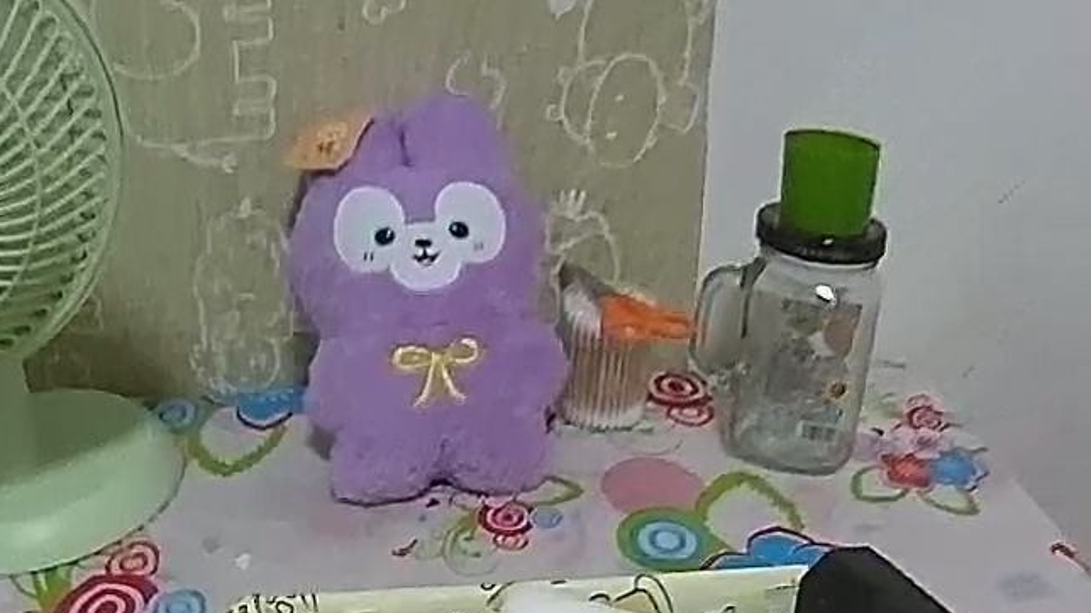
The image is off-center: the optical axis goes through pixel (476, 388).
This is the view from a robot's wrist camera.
so where's the purple plush toy relative to the camera? x, y, z please, in inches, axes x forward, y right, z up. -> (21.0, -1.6, 3.6)
